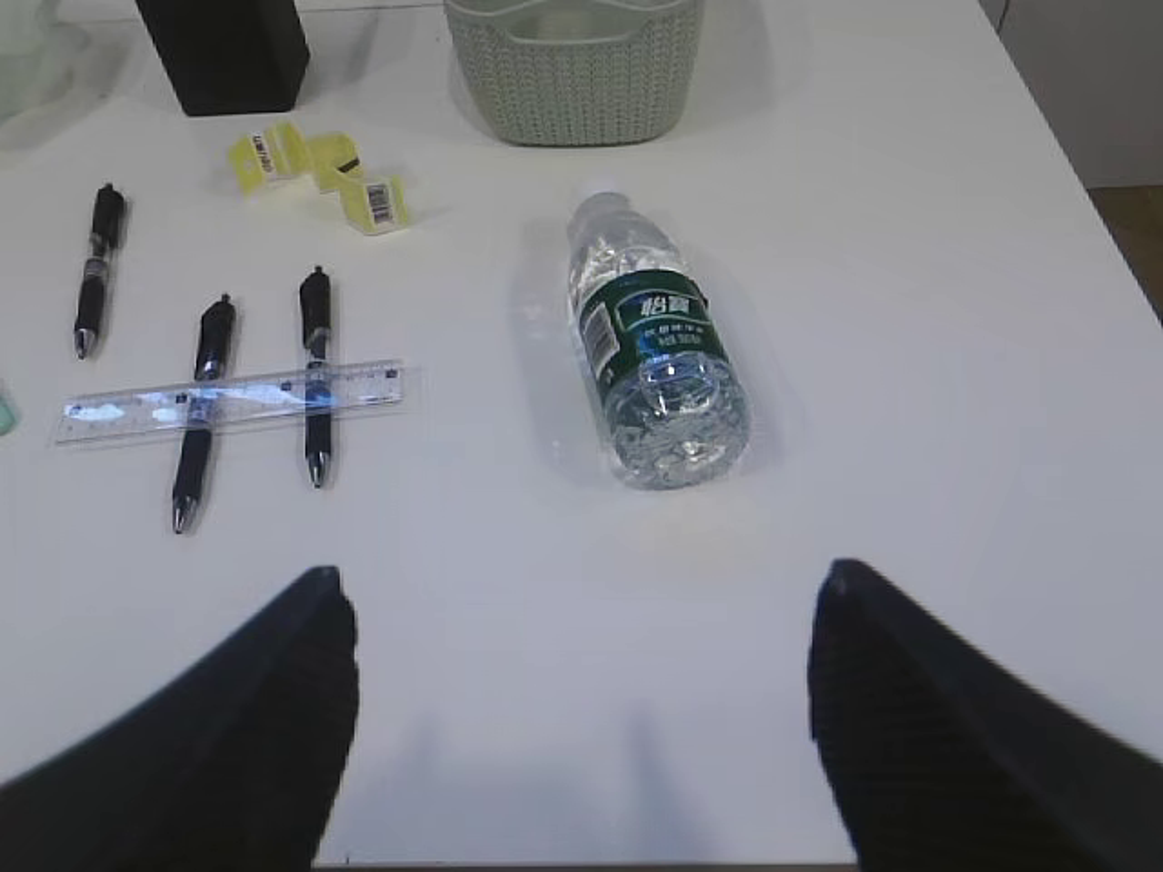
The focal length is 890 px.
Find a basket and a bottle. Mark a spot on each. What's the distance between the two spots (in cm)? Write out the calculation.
Basket: pixel (573, 62), depth ≈ 49.7 cm
Bottle: pixel (656, 347), depth ≈ 36.9 cm
Gap in the image plane ≈ 17.0 cm
Depth gap = 49.7 - 36.9 = 12.8 cm
Straight-line distance = sqrt(gap in the image plane^2 + depth gap^2) = sqrt(17.0^2 + 12.8^2) = 21.3 cm
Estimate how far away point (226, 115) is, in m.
0.603
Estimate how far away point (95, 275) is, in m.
0.491
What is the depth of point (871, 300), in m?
0.460
